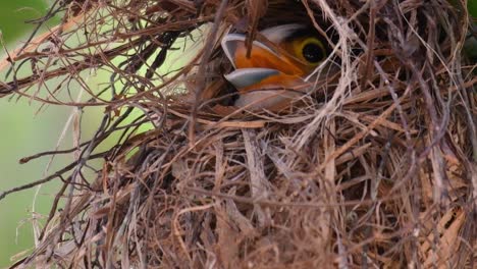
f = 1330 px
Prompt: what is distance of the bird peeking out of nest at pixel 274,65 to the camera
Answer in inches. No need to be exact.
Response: Its depth is about 14 inches.

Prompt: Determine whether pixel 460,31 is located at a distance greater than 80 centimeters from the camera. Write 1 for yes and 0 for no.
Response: 0

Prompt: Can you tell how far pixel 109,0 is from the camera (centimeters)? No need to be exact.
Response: About 34 centimeters.

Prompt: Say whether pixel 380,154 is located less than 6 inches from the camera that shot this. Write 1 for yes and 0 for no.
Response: 0

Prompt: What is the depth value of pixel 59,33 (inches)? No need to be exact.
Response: Depth: 13 inches.

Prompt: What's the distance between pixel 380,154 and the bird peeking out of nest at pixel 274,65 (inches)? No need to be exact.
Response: The distance is about 2 inches.

